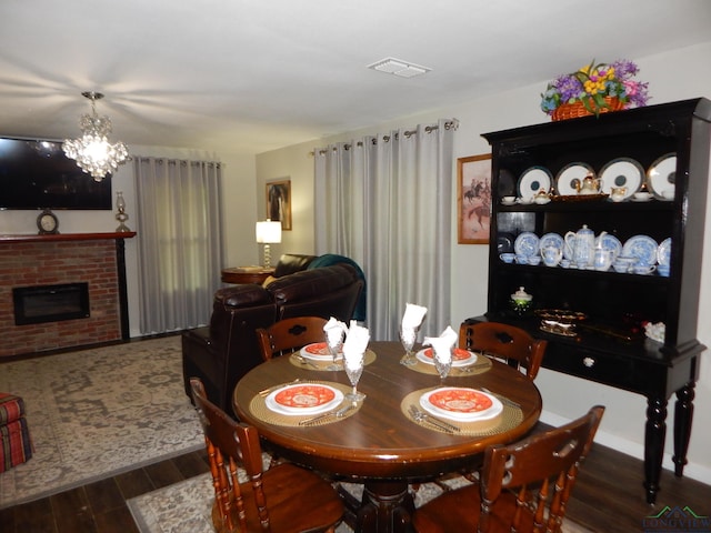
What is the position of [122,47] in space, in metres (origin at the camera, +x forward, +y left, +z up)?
(2.40, 1.22, 1.15)

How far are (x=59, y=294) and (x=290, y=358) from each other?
170 inches

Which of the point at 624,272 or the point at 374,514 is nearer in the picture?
the point at 374,514

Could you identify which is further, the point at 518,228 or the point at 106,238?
the point at 106,238

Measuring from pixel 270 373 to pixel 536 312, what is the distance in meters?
1.82

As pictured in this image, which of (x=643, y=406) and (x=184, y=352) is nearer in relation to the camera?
(x=643, y=406)

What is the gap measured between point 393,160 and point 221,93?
1593mm

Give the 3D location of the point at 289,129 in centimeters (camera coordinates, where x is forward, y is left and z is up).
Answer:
(465, 67, 139)

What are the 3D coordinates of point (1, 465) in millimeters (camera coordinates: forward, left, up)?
(2574, 1983, -1117)

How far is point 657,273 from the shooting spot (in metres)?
2.37

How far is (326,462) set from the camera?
1.30 meters

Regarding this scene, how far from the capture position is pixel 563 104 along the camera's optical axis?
2.56 meters

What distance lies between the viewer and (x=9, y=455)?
8.56 ft

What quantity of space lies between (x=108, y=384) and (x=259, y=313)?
1994 millimetres

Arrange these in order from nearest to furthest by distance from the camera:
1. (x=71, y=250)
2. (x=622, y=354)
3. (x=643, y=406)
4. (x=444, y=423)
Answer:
(x=444, y=423) → (x=622, y=354) → (x=643, y=406) → (x=71, y=250)

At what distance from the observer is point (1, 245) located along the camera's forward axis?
481cm

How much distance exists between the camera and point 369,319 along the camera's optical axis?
4.56 metres

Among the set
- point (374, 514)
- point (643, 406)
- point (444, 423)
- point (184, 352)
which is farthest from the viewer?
point (184, 352)

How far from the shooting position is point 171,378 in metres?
4.12

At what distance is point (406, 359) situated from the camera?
2068 mm

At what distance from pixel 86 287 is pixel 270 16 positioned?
4464mm

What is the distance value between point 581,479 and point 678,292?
1107 mm

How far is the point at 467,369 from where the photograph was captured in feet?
6.26
